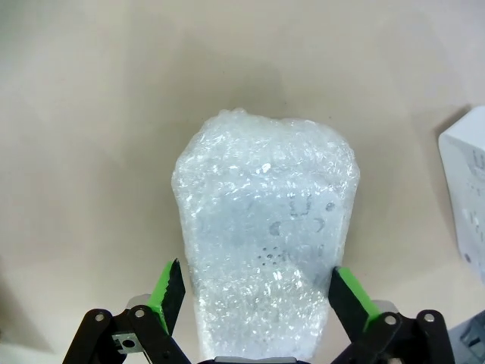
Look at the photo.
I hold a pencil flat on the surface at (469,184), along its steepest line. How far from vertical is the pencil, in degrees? 3 degrees.
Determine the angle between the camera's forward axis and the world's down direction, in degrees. 19 degrees.
